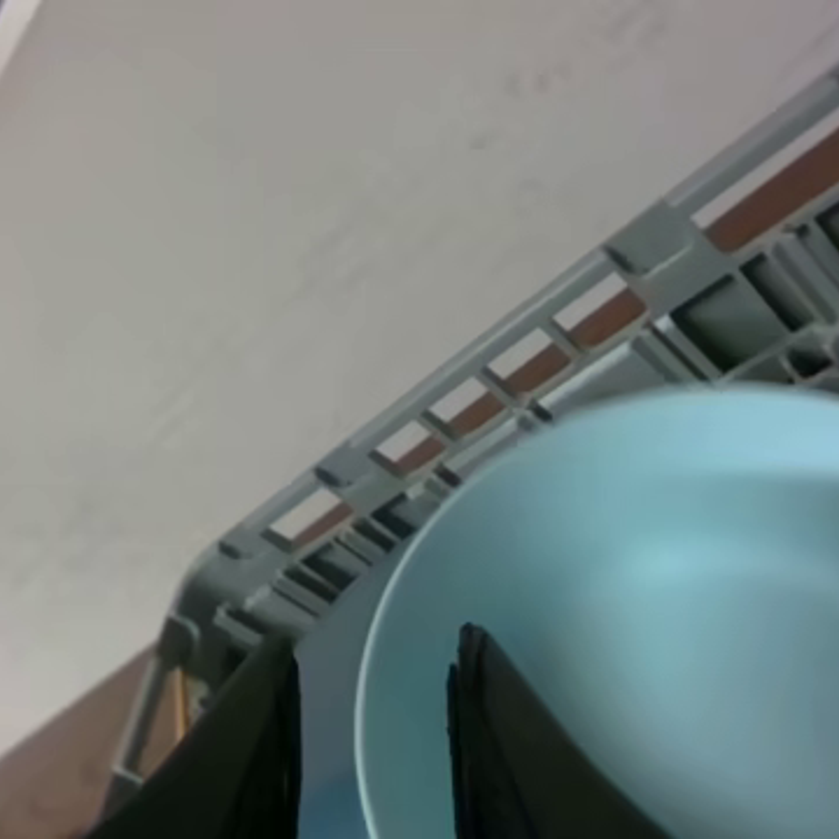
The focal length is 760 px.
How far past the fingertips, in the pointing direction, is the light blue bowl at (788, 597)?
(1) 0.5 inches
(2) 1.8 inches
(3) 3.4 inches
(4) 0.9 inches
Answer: 2
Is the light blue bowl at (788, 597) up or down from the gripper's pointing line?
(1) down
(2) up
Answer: 1
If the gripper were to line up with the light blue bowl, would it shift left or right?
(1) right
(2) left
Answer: 1
